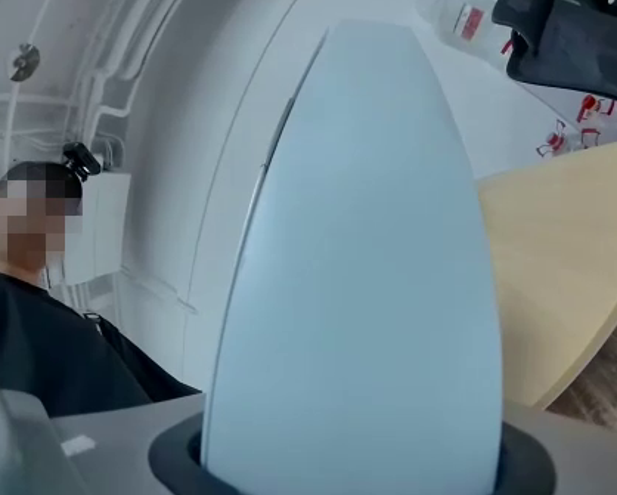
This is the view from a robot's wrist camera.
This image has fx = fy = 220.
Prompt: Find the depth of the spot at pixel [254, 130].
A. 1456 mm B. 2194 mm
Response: A.

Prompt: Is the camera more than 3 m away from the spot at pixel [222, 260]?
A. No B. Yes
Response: A.

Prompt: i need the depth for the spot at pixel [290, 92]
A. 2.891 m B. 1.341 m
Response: B.

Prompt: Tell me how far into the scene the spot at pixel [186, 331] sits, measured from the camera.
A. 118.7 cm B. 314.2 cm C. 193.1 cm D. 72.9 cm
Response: C.

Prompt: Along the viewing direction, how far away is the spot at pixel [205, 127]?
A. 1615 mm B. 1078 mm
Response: A.

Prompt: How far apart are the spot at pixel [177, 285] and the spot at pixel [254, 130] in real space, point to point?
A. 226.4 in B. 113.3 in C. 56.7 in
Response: C.

